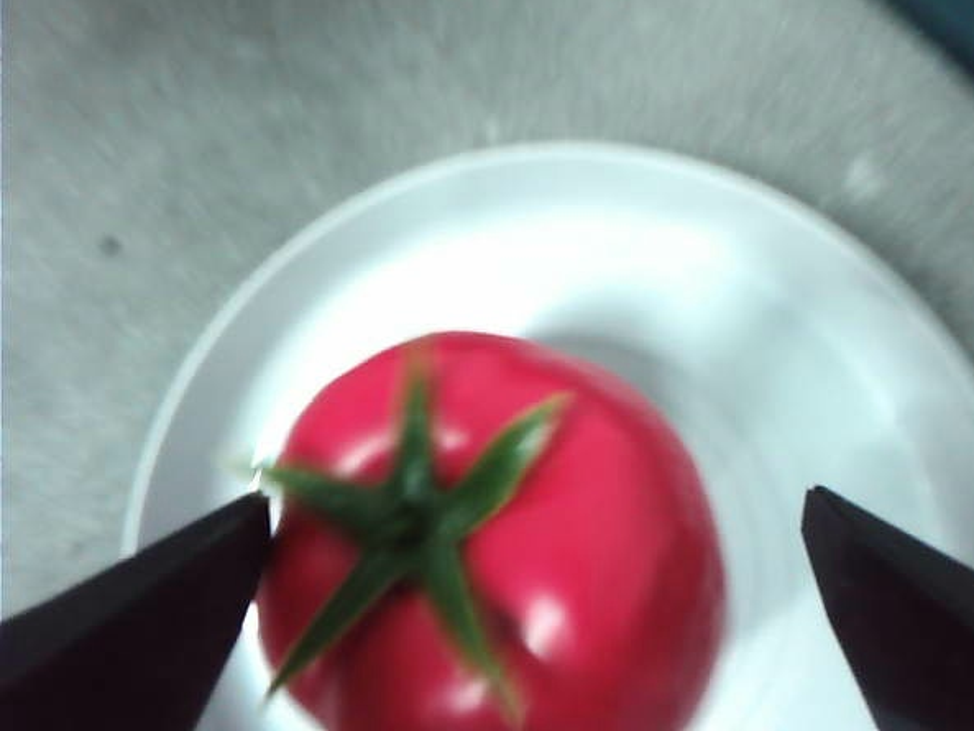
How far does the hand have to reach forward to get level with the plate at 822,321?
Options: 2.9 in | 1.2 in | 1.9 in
1.9 in
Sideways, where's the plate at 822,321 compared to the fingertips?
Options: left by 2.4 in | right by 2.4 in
right by 2.4 in
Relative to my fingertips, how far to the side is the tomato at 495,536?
left by 0.3 in
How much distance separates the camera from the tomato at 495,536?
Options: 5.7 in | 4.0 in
4.0 in
